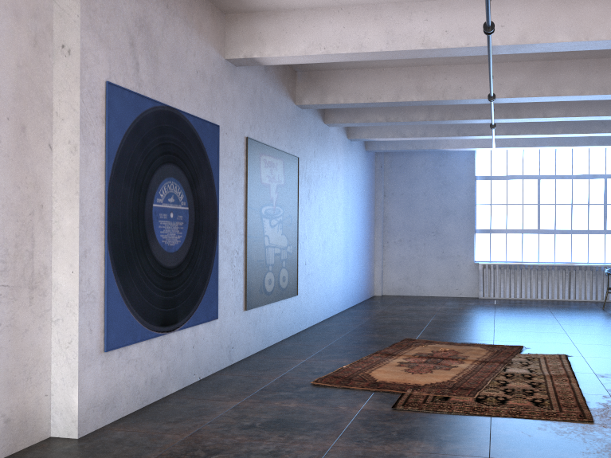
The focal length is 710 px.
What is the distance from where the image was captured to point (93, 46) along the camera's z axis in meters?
5.44

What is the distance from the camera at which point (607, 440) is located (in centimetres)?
509

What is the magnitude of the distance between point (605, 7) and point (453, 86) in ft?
10.8

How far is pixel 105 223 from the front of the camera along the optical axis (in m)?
5.59

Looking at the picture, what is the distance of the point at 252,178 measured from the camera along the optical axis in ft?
28.9

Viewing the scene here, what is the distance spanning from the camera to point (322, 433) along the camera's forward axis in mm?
5336

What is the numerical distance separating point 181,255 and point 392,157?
1153cm

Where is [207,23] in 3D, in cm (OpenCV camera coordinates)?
(-103, -216, 750)

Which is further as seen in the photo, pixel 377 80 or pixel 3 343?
pixel 377 80

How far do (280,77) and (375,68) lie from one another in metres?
1.48

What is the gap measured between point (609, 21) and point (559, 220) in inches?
413

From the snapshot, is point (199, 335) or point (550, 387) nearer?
point (550, 387)

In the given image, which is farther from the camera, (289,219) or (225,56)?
(289,219)

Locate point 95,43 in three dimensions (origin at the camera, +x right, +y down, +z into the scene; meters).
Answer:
(-1.59, -1.41, 5.47)

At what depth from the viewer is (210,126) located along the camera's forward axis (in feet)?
24.8

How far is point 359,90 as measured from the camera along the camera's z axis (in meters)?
10.4

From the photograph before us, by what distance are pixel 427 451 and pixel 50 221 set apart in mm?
3196

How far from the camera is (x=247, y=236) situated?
8.62m

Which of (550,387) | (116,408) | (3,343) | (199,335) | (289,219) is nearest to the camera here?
(3,343)

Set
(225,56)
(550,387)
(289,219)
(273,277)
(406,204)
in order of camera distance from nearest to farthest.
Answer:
(550,387) → (225,56) → (273,277) → (289,219) → (406,204)

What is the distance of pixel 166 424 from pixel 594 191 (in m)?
13.7

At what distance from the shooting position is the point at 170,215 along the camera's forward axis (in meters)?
6.67

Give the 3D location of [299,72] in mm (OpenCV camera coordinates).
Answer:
(-83, -2353, 10689)
